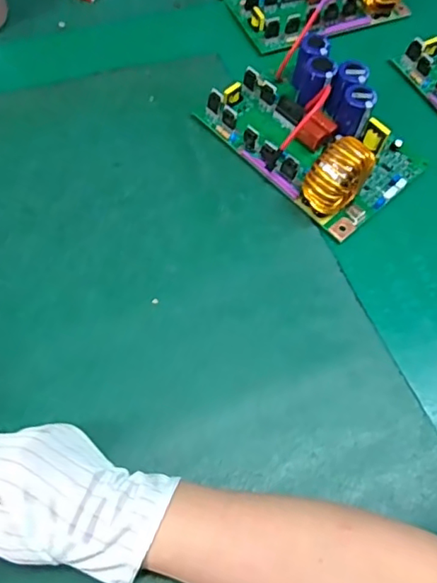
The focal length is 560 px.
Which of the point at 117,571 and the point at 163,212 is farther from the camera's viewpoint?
the point at 163,212

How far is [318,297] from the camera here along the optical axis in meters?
0.47

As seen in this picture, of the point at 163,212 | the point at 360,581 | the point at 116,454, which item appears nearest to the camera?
the point at 360,581

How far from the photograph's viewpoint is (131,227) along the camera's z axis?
49.0 centimetres

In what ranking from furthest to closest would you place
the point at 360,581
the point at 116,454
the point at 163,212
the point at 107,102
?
the point at 107,102 > the point at 163,212 > the point at 116,454 > the point at 360,581

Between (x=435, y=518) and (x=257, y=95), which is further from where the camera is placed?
(x=257, y=95)

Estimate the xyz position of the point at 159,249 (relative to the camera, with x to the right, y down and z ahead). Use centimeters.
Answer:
(-5.1, -3.7, 48.2)

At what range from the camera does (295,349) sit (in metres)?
0.45

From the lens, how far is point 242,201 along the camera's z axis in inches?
19.91

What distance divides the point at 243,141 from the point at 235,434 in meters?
0.27

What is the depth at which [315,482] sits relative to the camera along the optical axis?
0.40m

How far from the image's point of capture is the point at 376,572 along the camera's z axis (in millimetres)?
318

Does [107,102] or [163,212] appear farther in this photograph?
[107,102]

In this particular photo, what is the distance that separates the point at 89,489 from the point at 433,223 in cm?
36.8

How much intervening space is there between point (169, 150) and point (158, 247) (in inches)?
4.23

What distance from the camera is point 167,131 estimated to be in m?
0.54

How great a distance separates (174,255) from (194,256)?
0.02 m

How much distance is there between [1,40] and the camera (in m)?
0.59

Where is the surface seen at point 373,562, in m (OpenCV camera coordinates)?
(0.088, 0.152, 0.321)

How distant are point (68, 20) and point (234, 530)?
1.803 ft

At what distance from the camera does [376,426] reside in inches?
16.57

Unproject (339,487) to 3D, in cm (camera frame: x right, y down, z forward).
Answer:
(8.5, 13.7, 39.6)

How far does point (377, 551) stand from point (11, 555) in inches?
8.21
